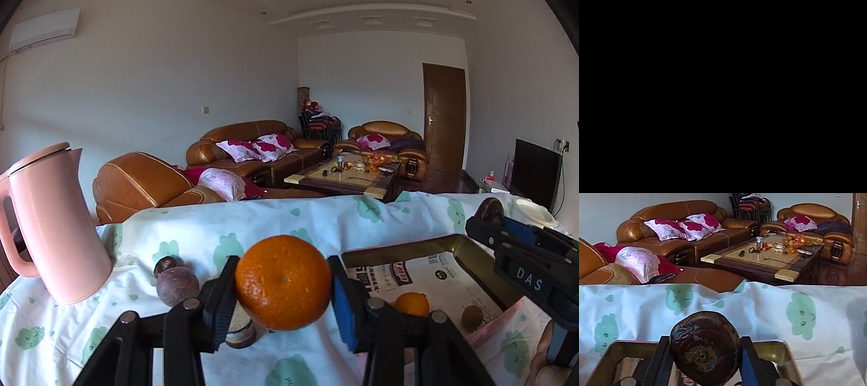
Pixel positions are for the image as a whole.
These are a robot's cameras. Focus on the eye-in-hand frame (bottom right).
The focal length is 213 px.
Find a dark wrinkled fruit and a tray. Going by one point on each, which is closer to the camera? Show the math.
Dark wrinkled fruit: pixel (705, 354), depth ≈ 10.2 cm
Tray: pixel (787, 357), depth ≈ 20.0 cm
Depths: 10.2 < 20.0
Answer: dark wrinkled fruit
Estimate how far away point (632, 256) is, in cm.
132.9
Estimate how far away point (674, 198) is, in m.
3.170
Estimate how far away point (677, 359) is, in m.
0.105
